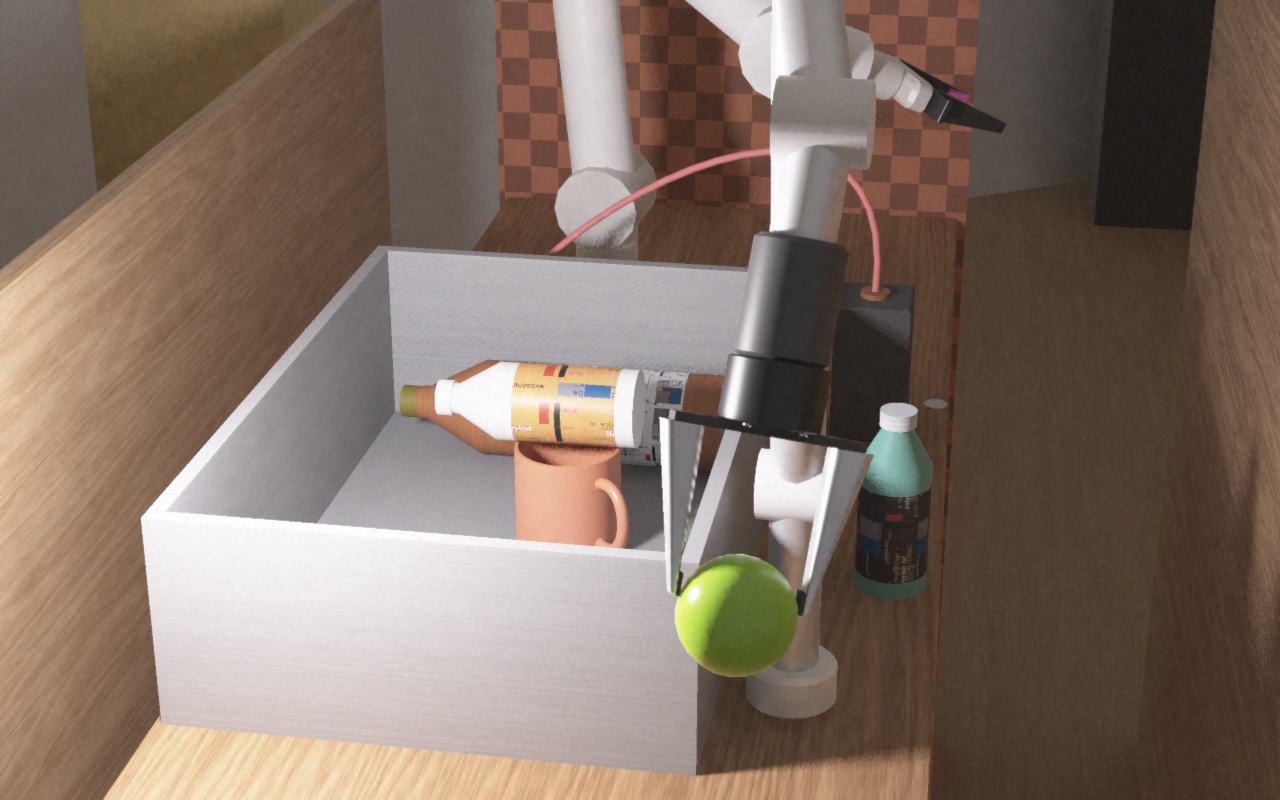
- width of the bottle seen at (551, 403) in scene: 0.2 feet
- the bottle seen at (551, 403) end-to-end length: 0.6 feet
- depth reading for the bottle seen at (551, 403): 5.8 feet
